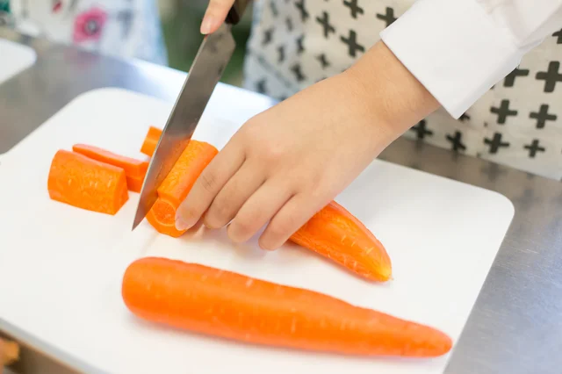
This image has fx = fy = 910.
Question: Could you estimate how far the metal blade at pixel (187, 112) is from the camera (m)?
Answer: Around 0.558 meters.

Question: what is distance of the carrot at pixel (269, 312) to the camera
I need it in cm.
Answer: Around 49.3 centimeters.

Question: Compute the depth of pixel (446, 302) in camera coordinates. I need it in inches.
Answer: Around 20.3 inches.

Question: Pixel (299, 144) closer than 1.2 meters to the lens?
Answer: Yes.

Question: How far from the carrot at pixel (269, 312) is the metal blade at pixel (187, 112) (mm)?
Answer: Around 141 millimeters.

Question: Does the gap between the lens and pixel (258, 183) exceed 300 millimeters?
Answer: Yes.

